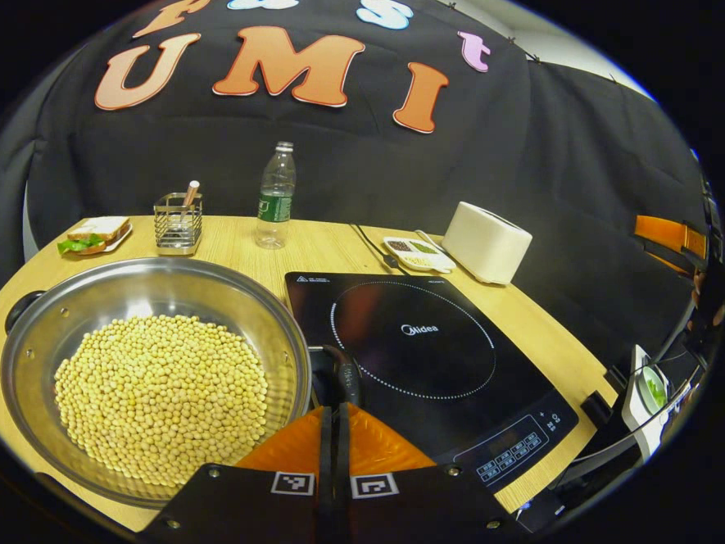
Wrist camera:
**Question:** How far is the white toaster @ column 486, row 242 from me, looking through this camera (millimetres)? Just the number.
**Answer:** 581

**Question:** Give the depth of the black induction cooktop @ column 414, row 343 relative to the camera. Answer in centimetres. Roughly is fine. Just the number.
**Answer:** 25

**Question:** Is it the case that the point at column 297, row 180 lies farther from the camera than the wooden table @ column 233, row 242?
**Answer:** Yep

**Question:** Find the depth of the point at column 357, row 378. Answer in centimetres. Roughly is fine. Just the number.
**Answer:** 17

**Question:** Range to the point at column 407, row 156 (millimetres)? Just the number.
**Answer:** 756

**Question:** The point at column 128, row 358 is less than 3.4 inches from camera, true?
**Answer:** Nope

